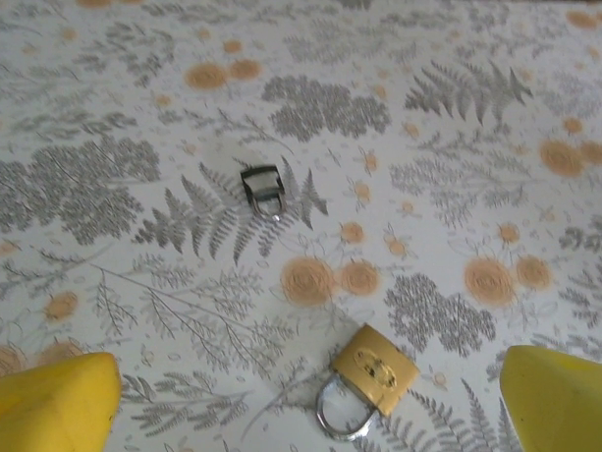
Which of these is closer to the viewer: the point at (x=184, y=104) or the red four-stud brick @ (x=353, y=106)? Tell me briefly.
This photo doesn't show any red four-stud brick.

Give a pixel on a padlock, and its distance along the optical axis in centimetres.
(x=368, y=380), 24 centimeters

